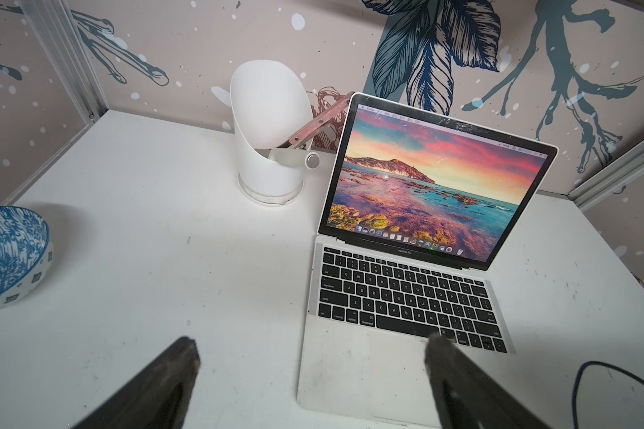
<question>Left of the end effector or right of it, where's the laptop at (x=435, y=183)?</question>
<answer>right</answer>
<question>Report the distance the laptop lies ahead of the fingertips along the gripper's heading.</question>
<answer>27.1 cm</answer>
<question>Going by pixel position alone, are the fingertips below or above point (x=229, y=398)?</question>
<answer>above</answer>
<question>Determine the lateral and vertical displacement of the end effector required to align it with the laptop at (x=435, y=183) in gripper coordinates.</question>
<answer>right 18.0 cm; down 4.0 cm</answer>
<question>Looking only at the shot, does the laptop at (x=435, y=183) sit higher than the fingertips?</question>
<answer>yes</answer>
